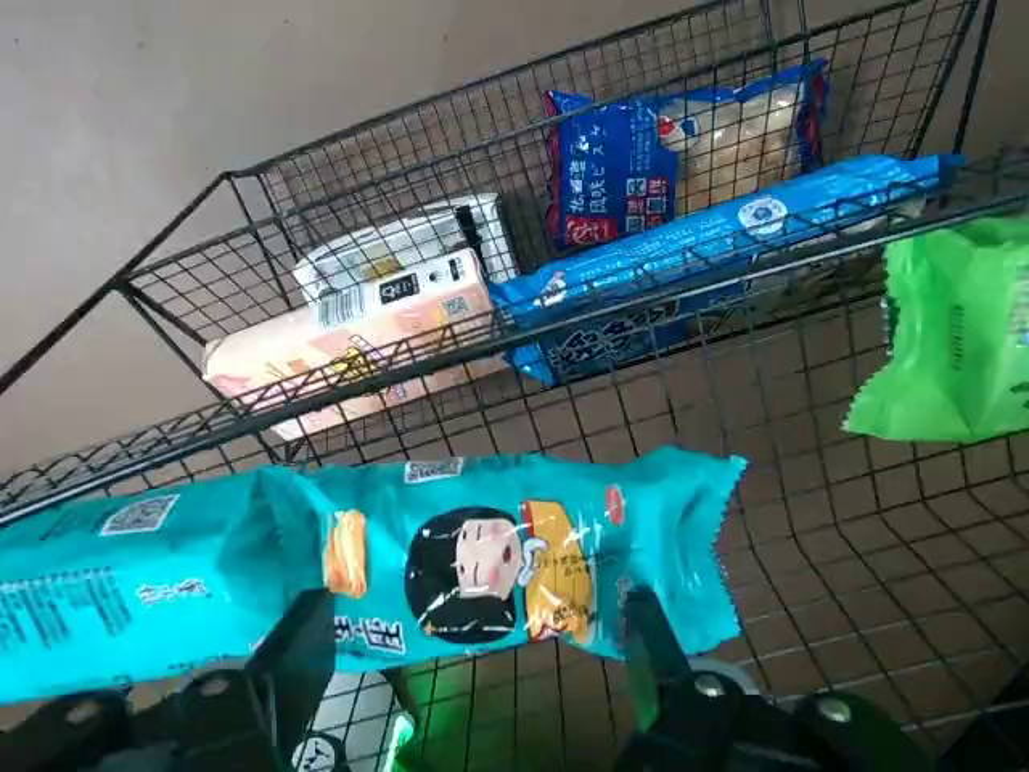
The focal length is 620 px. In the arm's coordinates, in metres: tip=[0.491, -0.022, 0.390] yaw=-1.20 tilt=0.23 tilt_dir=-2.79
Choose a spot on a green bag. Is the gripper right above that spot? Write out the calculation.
Green bag: pixel (947, 338)
Where the gripper would land: (482, 606)
Gap right in the image ~ 0.106 m
Gap up in the image ~ 0.066 m
Image right, in the arm's axes = (cos(yaw), sin(yaw)) = (cos(-1.20), sin(-1.20)) = (0.362, -0.932)
Image up, in the arm's axes = (-sin(yaw), cos(yaw)) = (0.932, 0.362)
Move = gap right * image right + gap up * image up = 0.106 * (0.362, -0.932) + 0.066 * (0.932, 0.362) = (0.100, -0.075) m
New position = tip + move = (0.491, -0.022) + (0.100, -0.075) = (0.591, -0.097) m
Length of the move = sqrt(0.100**2 + (-0.075)**2) = 0.125 m
Lined up (within 0.02 m)? 0.125 >= 0.02, so no
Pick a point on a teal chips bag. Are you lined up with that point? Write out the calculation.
Teal chips bag: pixel (483, 558)
Where the gripper would land: (482, 606)
Gap right in the image ~ 0.002 m
Gap up in the image ~ 0.019 m
Image right, in the arm's axes = (cos(yaw), sin(yaw)) = (cos(-1.20), sin(-1.20)) = (0.362, -0.932)
Image up, in the arm's axes = (-sin(yaw), cos(yaw)) = (0.932, 0.362)
Move = gap right * image right + gap up * image up = 0.002 * (0.362, -0.932) + 0.019 * (0.932, 0.362) = (0.018, 0.005) m
New position = tip + move = (0.491, -0.022) + (0.018, 0.005) = (0.509, -0.017) m
Length of the move = sqrt(0.018**2 + 0.005**2) = 0.019 m
Lined up (within 0.02 m)? 0.019 < 0.02, so yes
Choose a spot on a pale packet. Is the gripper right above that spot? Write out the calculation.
Pale packet: pixel (388, 314)
Where the gripper would land: (482, 606)
Gap right in the image ~ -0.057 m
Gap up in the image ~ 0.033 m
Image right, in the arm's axes = (cos(yaw), sin(yaw)) = (cos(-1.20), sin(-1.20)) = (0.362, -0.932)
Image up, in the arm's axes = (-sin(yaw), cos(yaw)) = (0.932, 0.362)
Move = gap right * image right + gap up * image up = -0.057 * (0.362, -0.932) + 0.033 * (0.932, 0.362) = (0.010, 0.065) m
New position = tip + move = (0.491, -0.022) + (0.010, 0.065) = (0.501, 0.043) m
Length of the move = sqrt(0.010**2 + 0.065**2) = 0.066 m
Lined up (within 0.02 m)? 0.066 >= 0.02, so no
